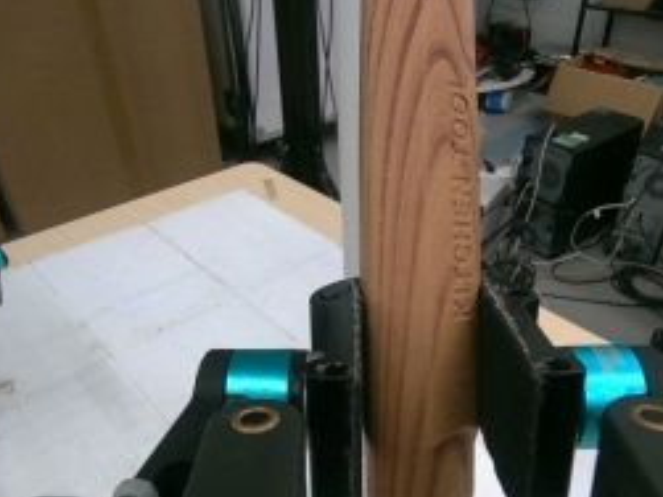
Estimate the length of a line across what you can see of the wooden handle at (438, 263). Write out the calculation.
True span: about 1.9 cm
Edges: (364, 265), (480, 262)
Span in the image = sqrt((480 - 364)^2 + (265 - 262)^2) = 116 px
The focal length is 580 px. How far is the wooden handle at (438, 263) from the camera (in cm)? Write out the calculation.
Depth = focal length * true span / span in the image = 580 * 1.9 / 116 = 9.5 cm
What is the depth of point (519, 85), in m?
2.94
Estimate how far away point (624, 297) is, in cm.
162.7
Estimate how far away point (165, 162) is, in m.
2.00
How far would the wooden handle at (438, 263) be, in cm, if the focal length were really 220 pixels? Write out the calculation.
Depth = focal length * true span / span in the image = 220 * 1.9 / 116 = 3.6 cm
